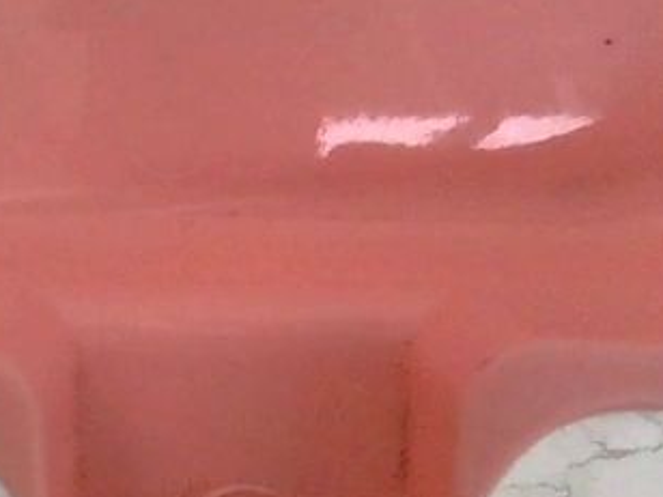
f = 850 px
> Along the viewing direction, how far away is point [450, 250]?
Close to 6.9 centimeters.
> Compare the depth of point [29, 76] and point [554, 450]; which is closer to the camera?
That would be point [29, 76].
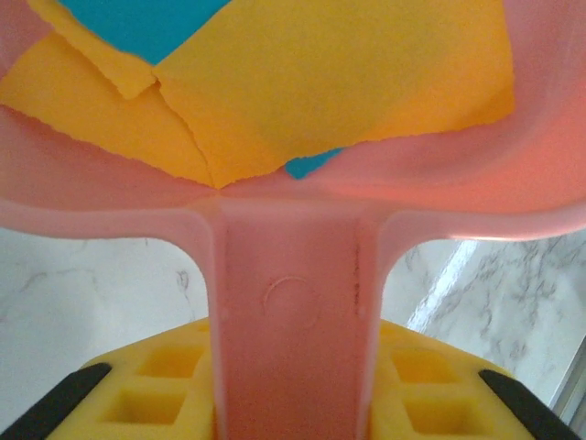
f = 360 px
> Along the viewing direction, how far away is point [350, 427]?
Close to 6.1 centimeters.
> Compare the depth of point [482, 76] and point [156, 286]; which is closer to the camera?
That would be point [482, 76].
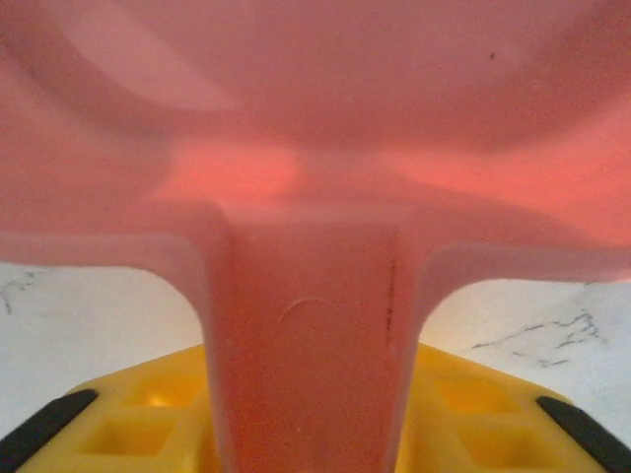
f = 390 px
> Along the viewing direction, how far away is point [502, 70]?
Close to 7.0 centimeters.
> Compare the depth of point [55, 282] and point [386, 446]; which is closer to the camera?
That would be point [386, 446].
